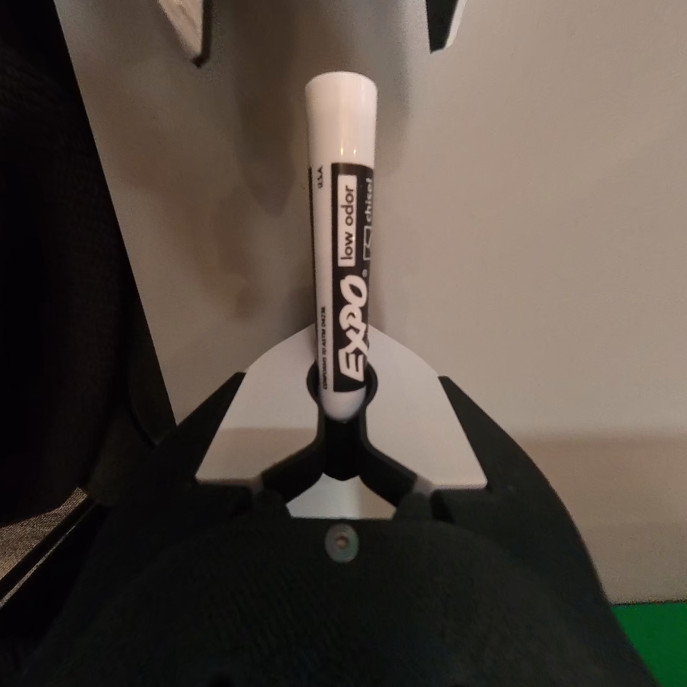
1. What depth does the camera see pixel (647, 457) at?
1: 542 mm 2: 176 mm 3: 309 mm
2
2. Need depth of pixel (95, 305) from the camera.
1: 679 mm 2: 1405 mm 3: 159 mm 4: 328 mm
3
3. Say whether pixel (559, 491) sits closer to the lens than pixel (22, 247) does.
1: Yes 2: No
2
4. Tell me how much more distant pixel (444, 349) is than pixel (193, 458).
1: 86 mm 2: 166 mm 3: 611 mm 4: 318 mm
1
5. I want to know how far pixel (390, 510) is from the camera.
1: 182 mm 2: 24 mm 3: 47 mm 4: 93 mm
1
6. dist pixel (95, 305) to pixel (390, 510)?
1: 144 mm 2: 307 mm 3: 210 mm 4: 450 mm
3
